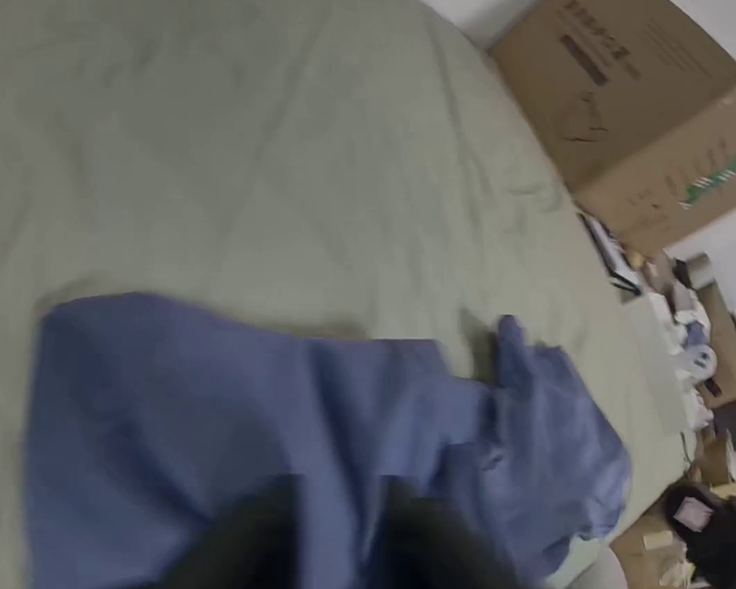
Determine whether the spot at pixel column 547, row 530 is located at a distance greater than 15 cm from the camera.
Yep.
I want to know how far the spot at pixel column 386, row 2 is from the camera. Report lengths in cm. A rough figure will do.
64 cm.
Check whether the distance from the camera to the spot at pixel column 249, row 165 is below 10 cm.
Nope.
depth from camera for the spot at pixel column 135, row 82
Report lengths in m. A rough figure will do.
0.22 m.
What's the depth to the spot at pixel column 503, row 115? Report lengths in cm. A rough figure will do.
70 cm.
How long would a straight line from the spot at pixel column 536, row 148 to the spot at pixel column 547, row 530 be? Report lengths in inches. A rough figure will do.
29 in.
